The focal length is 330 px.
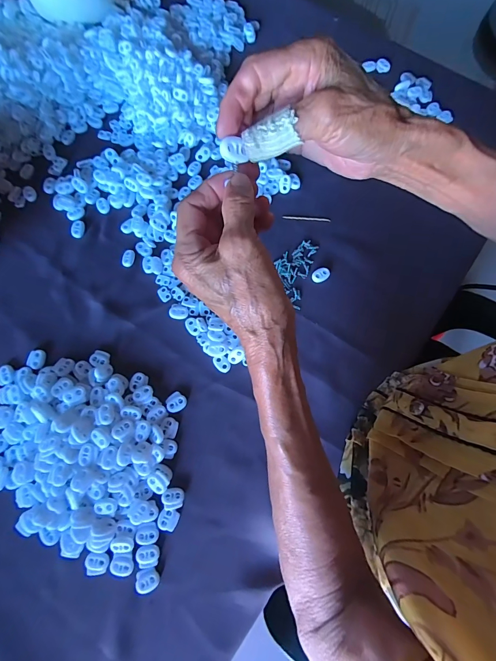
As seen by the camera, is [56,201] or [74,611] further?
[56,201]

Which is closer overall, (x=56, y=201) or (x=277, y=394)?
(x=277, y=394)

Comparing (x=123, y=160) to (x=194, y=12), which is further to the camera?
(x=194, y=12)

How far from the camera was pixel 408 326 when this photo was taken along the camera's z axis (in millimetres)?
410

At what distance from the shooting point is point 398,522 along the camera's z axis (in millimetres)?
225

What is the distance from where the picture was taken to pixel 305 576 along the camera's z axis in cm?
21.7

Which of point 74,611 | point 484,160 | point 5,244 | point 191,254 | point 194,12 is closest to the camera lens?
point 191,254

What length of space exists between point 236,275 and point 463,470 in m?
0.20

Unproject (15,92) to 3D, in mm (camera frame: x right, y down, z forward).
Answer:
(-304, -310, 431)

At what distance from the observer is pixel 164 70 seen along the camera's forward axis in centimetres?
44.9

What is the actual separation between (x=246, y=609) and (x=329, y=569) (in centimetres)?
15.2

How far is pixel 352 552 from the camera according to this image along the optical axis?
223 mm

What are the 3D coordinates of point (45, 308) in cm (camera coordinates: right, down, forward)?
(-23.8, -2.5, 38.8)

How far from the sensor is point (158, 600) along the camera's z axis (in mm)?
316

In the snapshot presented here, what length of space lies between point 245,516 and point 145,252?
0.32m

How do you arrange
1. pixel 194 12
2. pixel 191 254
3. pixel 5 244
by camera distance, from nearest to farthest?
pixel 191 254 < pixel 5 244 < pixel 194 12

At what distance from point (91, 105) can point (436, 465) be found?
0.59 metres

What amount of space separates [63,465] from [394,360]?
14.65 inches

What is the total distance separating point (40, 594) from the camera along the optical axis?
0.31 m

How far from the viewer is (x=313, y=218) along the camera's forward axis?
1.416ft

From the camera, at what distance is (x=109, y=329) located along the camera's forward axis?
384 millimetres

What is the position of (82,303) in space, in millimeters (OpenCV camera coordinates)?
(-197, -32, 392)

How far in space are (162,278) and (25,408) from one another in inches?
8.01
